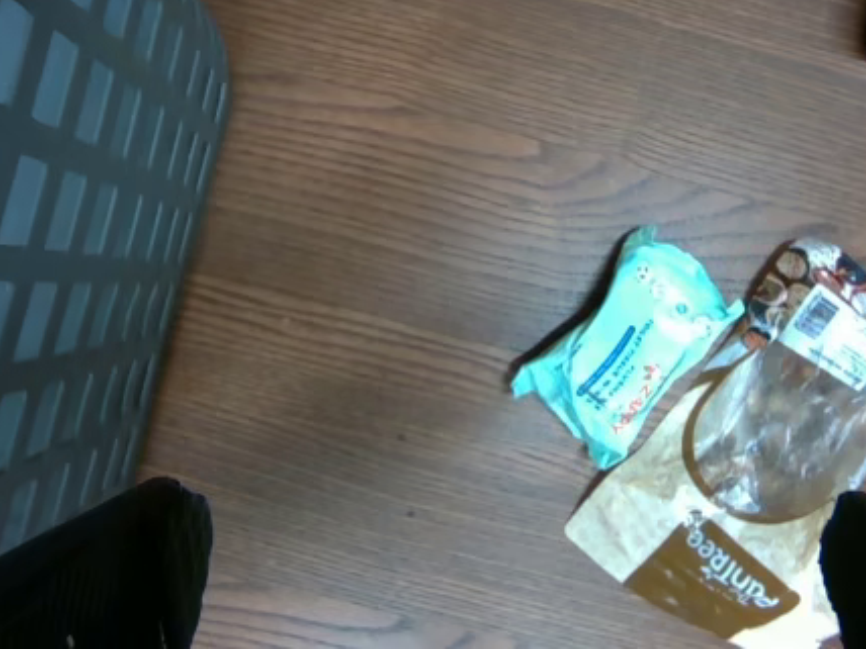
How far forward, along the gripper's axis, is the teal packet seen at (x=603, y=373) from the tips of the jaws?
About 22.6 cm.

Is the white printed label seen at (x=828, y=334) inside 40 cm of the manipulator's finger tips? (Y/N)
Y

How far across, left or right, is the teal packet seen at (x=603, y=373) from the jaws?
Maybe 5.0 cm to the right.

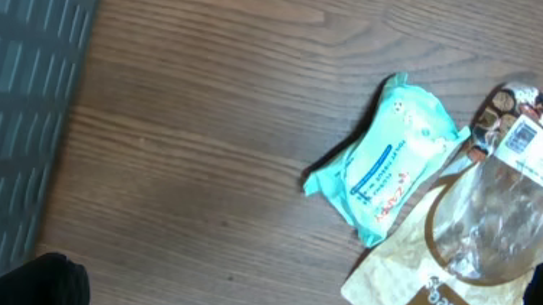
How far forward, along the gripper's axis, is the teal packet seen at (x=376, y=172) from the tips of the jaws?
About 22.9 cm.

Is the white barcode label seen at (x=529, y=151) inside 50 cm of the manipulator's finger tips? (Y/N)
Y

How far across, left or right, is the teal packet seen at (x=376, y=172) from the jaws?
Maybe 5.5 cm to the right.

